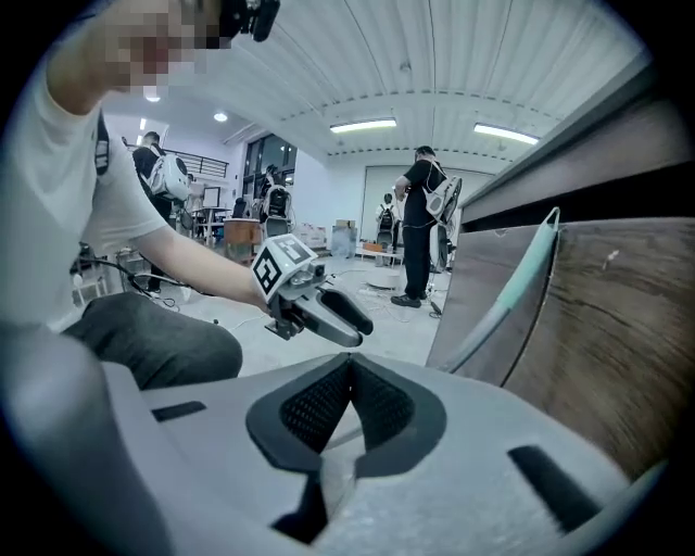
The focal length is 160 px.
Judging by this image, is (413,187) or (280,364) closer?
(280,364)

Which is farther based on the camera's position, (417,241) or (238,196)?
(238,196)

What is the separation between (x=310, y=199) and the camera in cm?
499.3

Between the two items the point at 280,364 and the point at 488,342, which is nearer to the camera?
the point at 488,342

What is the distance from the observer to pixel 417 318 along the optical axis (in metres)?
1.305

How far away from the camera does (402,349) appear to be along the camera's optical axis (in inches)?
36.16

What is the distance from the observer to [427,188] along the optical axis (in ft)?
4.333

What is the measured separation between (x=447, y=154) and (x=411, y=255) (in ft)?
12.328

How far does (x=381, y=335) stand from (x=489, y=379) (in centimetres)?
92.0

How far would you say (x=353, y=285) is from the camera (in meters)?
2.086

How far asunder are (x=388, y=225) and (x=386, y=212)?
262 mm

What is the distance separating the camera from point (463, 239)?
0.417m

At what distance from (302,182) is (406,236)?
487.2 cm

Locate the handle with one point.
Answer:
[510, 292]

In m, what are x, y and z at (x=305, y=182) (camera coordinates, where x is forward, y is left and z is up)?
(4.947, 1.451, 2.961)

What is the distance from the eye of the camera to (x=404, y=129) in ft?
9.003

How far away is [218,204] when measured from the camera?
9.423 ft

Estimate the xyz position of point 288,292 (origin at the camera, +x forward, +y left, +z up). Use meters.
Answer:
(0.221, 0.086, -0.028)
